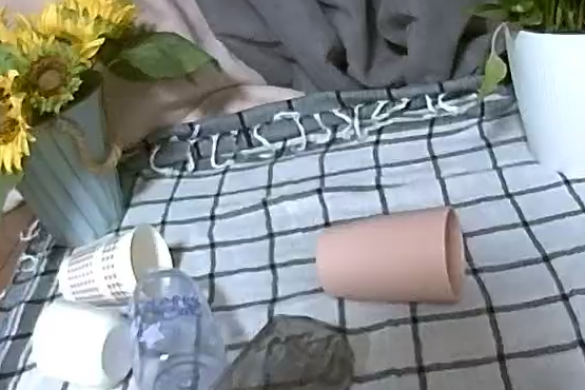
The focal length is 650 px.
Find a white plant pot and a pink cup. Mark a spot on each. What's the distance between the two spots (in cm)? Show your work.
White plant pot: at (578, 81), depth: about 57.1 cm
Pink cup: at (396, 257), depth: about 49.0 cm
Difference in the image plane: about 23.6 cm
Depth difference = 57.1 - 49.0 = 8.1 cm
Distance = sqrt(difference in the image plane^2 + depth difference^2) = sqrt(23.6^2 + 8.1^2) = 25.0 cm
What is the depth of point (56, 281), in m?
0.65
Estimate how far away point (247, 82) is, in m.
0.82
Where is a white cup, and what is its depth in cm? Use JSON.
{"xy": [80, 344], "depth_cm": 46.9}
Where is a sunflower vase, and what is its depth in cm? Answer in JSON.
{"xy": [69, 187], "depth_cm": 65.4}
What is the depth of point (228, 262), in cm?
61.8
